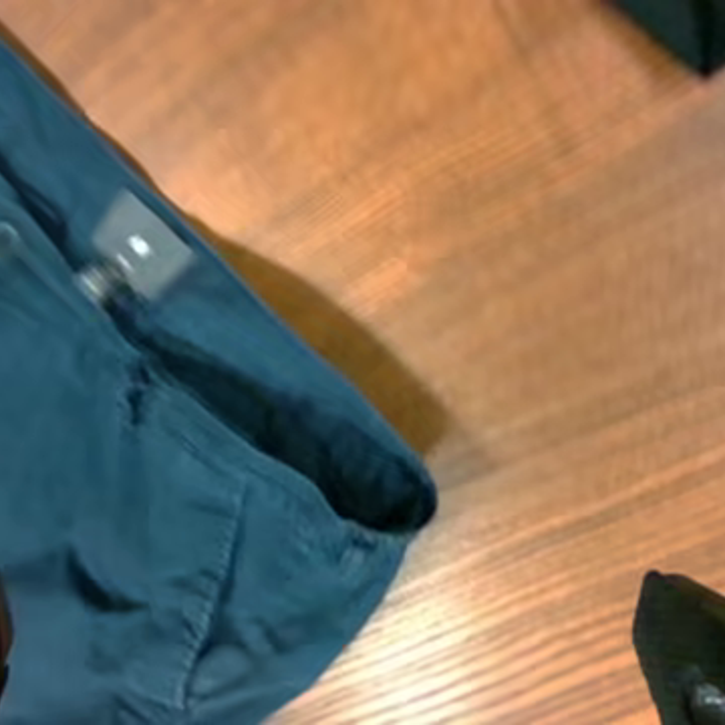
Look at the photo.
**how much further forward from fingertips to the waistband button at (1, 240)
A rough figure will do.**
23 centimetres

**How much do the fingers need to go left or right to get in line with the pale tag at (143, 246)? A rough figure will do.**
left by 9 centimetres

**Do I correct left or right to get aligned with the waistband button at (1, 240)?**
left

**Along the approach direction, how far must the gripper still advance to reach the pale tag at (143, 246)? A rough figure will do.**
21 centimetres

